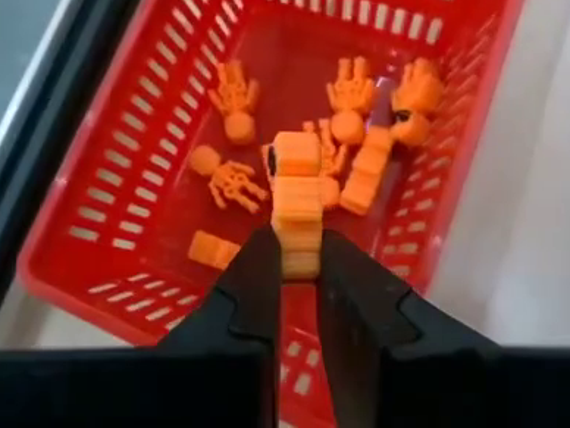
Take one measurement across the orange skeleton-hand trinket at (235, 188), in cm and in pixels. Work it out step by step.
Real size ~ 3.2 cm
Opposite edges: (205, 146), (253, 213)
Apparent size = sqrt((253 - 205)**2 + (213 - 146)**2) = 82 px
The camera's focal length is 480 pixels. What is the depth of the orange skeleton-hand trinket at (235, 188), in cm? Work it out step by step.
Depth = focal length * real size / apparent size = 480 * 3.2 / 82 = 18.7 cm
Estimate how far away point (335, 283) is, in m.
0.087
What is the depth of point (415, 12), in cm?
17.5
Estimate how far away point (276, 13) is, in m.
0.206
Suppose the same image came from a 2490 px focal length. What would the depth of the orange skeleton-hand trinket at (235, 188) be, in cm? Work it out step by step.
Depth = focal length * real size / apparent size = 2490 * 3.2 / 82 = 97.2 cm
